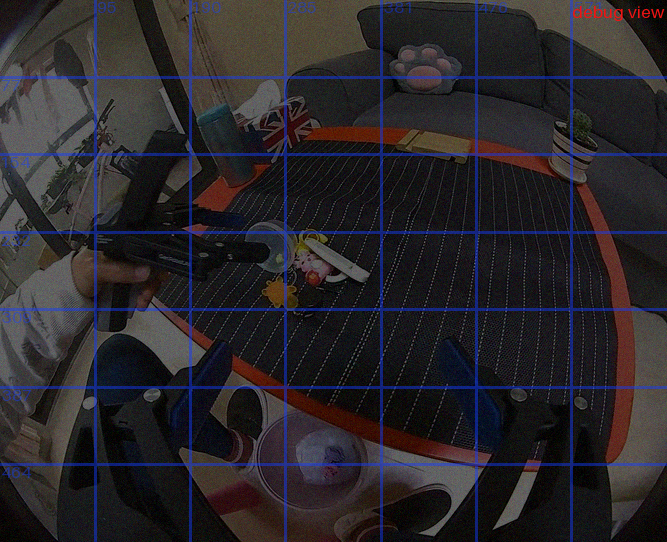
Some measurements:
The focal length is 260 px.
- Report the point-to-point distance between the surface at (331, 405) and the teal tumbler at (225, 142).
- around 430 mm
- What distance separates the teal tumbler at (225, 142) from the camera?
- around 383 mm
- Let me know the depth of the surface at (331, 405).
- around 187 mm
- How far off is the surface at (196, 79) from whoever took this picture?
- around 970 mm
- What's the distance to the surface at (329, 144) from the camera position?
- around 481 mm
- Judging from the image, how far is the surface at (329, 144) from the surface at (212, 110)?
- around 244 mm
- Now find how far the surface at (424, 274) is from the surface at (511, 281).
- around 97 mm
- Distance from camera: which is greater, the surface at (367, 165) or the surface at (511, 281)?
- the surface at (367, 165)
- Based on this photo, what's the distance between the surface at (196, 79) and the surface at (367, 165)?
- around 1328 mm
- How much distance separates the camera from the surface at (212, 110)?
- around 342 mm
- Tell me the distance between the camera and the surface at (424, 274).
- around 249 mm
